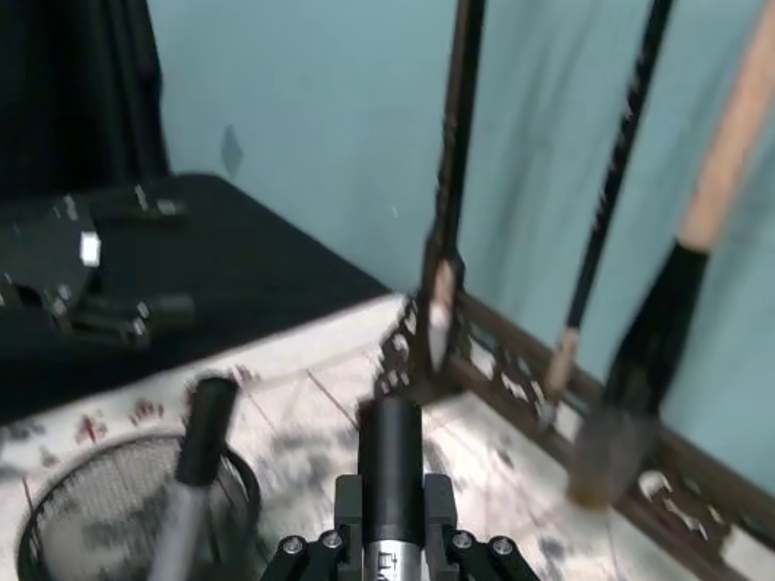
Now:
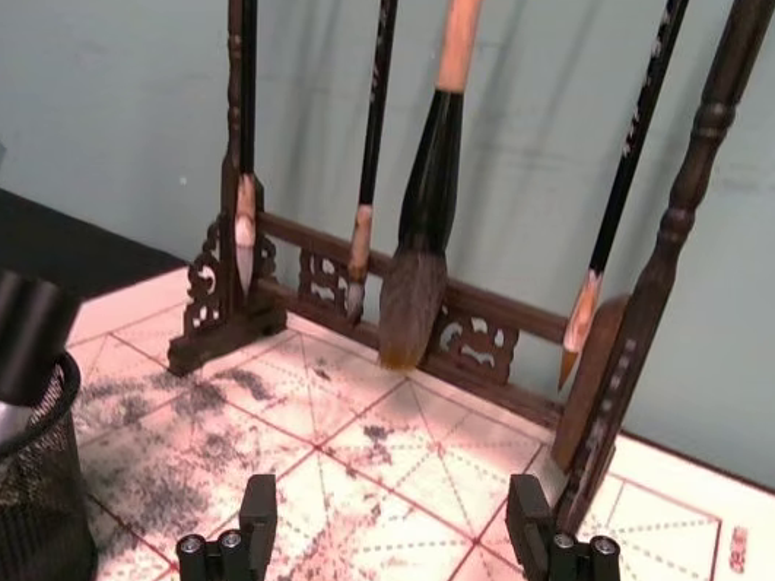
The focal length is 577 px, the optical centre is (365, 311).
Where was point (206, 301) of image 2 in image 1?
[397, 368]
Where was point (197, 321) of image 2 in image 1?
[386, 386]
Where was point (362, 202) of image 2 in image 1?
[570, 324]
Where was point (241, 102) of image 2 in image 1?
[450, 183]
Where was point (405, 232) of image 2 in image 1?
[613, 383]
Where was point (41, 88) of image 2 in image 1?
[276, 105]
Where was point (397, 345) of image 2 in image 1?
[588, 488]
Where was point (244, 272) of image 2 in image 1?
[436, 353]
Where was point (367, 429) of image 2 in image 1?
[543, 543]
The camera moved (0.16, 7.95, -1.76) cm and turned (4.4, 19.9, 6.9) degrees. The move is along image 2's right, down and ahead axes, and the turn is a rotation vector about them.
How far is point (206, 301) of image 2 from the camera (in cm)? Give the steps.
Match in image 1: (397, 368)
Lens distortion: small
Corrected for the turn = (397, 368) rotated by (-4.4, -19.9, -6.9) degrees = (201, 425)
Disparity in y = 425 - 301 = 124 px
Pixels from centre = 425 - 311 = 114 px
Depth = (focal length * move down - pixels from centre * move ahead) / disparity = (577 * 7.95 - 114 * (-1.76)) / 124 = (4587.15 - (-200.64)) / 124 = 4787.79 / 124 = 38.6 cm
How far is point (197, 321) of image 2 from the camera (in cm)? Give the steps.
Match in image 1: (386, 386)
Lens distortion: small
Corrected for the turn = (386, 386) rotated by (-4.4, -19.9, -6.9) degrees = (191, 446)
Disparity in y = 446 - 321 = 125 px
Pixels from centre = 446 - 311 = 135 px
Depth = (focal length * move down - pixels from centre * move ahead) / disparity = (577 * 7.95 - 135 * (-1.76)) / 125 = (4587.15 - (-237.6)) / 125 = 4824.75 / 125 = 38.6 cm
